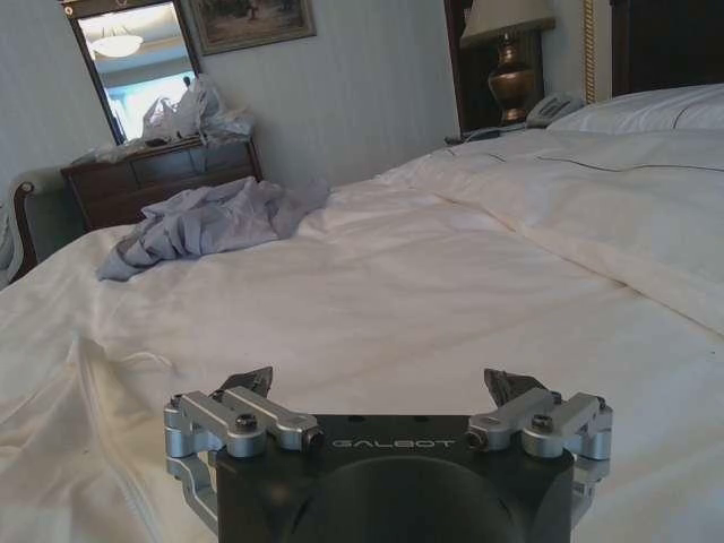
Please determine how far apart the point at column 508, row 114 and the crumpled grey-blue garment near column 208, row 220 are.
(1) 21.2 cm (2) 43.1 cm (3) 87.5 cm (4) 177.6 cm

(4)

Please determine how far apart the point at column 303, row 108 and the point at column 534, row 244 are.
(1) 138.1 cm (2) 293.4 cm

(2)

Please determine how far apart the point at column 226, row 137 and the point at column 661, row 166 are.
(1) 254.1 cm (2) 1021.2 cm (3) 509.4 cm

(1)

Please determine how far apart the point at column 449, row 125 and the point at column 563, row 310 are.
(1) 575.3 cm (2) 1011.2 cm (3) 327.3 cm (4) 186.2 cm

(3)

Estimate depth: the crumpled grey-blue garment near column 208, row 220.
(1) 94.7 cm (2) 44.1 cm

(1)

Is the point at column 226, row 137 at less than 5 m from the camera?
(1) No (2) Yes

(2)

